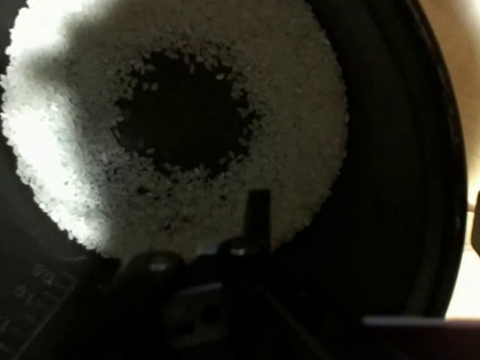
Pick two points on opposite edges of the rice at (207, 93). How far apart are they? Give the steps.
Real size ≈ 19.4 cm
Endpoints: (2, 104), (344, 86)
Apparent size = √((344 - 2)² + (104 - 86)²) = 342 px
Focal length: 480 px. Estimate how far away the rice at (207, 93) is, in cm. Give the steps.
Depth = focal length · real size / apparent size = 480 · 19.4 / 342 = 27.2 cm
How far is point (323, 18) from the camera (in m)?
0.254
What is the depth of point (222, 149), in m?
0.282
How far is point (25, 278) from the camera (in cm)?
25.6
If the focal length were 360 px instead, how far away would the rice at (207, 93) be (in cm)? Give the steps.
Depth = focal length · real size / apparent size = 360 · 19.4 / 342 = 20.4 cm
